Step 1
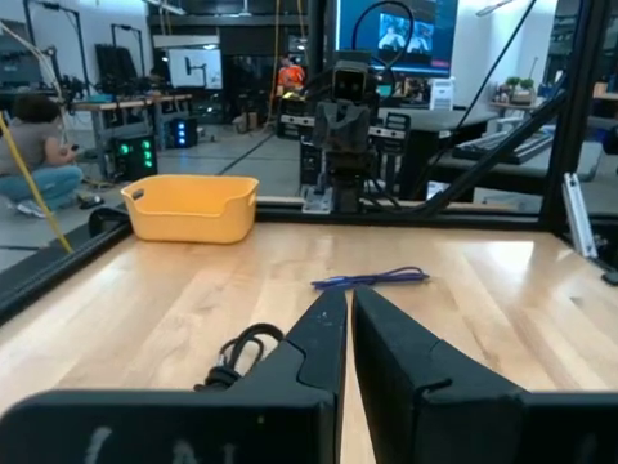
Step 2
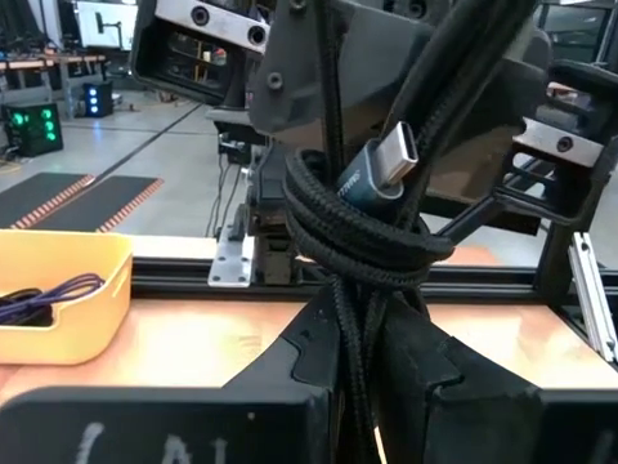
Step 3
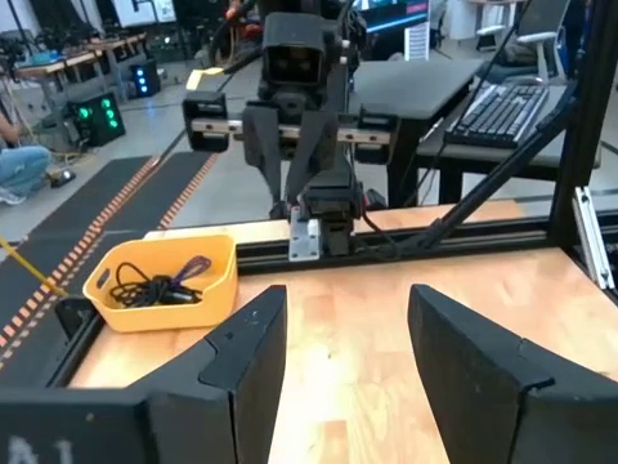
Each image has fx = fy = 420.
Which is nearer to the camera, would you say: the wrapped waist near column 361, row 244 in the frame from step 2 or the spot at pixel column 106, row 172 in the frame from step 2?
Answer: wrapped waist near column 361, row 244 in the frame from step 2
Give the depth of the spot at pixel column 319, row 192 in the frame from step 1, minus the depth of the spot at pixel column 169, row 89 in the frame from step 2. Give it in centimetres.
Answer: 69.3
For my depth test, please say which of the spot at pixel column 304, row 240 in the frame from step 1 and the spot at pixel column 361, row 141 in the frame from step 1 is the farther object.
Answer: spot at pixel column 304, row 240 in the frame from step 1
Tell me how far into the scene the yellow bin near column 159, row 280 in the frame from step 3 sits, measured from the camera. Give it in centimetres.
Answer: 60.5
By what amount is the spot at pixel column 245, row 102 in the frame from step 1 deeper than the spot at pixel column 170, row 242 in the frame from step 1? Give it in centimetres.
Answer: 522.7
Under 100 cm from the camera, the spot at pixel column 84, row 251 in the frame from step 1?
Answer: yes
